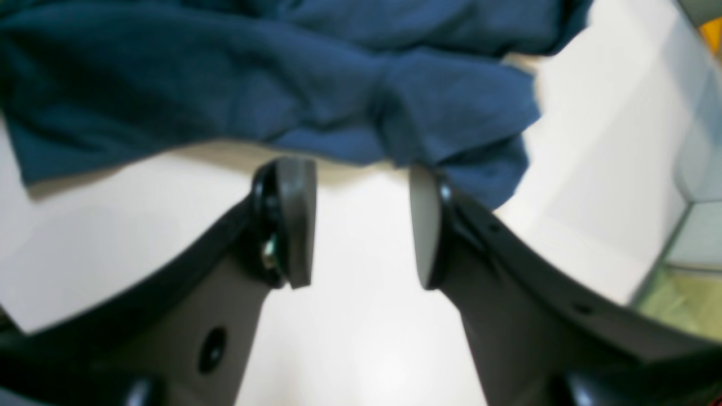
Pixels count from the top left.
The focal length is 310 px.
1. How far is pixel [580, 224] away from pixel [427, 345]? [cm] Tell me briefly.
21.7cm or so.
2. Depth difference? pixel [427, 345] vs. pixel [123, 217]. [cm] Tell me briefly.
Approximately 6.7cm.
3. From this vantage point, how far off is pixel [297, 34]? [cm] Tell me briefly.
Estimated at 20.2cm.
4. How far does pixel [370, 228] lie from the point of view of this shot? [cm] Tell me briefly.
It's 26.7cm away.
